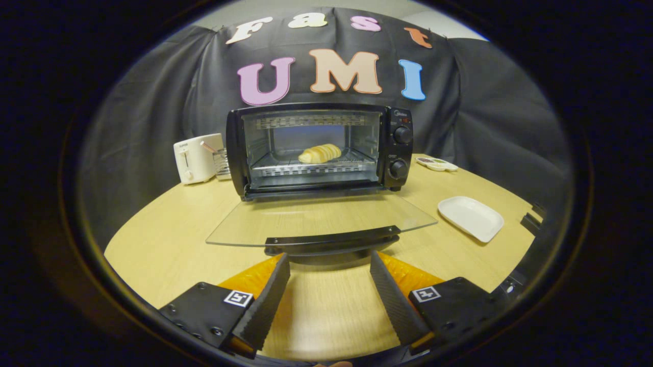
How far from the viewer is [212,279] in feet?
0.456

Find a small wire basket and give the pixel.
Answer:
[221, 161]

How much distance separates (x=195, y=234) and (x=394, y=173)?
1.343 feet

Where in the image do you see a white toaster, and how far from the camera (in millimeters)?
(197,158), 393 millimeters

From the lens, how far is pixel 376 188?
1.120 ft

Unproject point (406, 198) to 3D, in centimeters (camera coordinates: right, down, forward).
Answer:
(17.0, 2.2, 34.5)

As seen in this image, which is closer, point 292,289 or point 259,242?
point 292,289

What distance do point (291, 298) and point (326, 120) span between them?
0.346m

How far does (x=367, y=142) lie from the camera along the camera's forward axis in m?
0.365

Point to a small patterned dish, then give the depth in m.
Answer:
[435,163], 0.591 m

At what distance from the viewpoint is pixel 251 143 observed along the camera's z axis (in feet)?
0.973

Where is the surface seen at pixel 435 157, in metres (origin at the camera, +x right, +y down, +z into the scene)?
(0.698, -0.244, 0.924)

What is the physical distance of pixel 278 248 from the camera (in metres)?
0.158

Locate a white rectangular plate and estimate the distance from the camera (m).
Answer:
(470, 217), 0.242 m

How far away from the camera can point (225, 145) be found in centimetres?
71.1

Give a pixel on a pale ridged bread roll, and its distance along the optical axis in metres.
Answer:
(319, 153), 0.321 metres

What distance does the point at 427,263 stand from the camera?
168 millimetres

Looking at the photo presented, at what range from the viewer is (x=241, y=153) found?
0.882ft

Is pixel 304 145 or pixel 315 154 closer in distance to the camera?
pixel 315 154

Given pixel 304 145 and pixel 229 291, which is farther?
pixel 304 145

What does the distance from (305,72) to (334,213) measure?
74.9cm

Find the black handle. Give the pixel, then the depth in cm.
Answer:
[332,239], 16.3 cm

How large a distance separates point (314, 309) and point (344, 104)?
34.0cm
